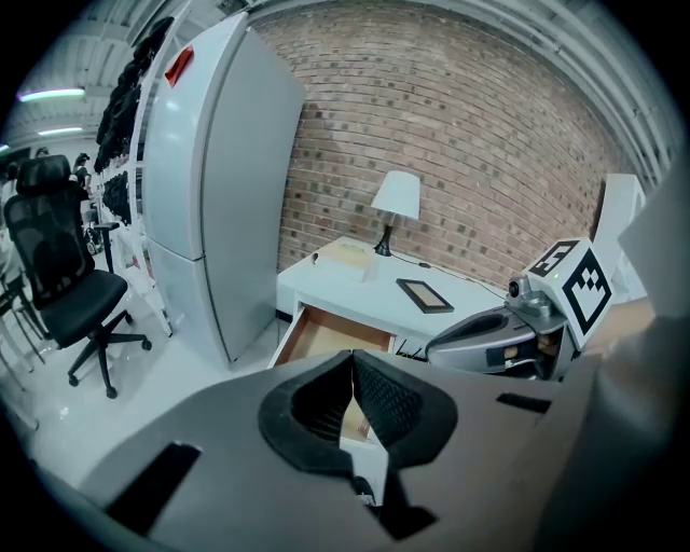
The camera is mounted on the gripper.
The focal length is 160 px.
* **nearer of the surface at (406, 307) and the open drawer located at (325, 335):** the surface at (406, 307)
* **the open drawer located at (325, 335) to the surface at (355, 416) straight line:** 268 mm
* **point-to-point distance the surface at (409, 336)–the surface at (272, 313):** 1039 mm
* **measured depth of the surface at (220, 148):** 363 mm
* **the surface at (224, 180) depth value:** 440 mm
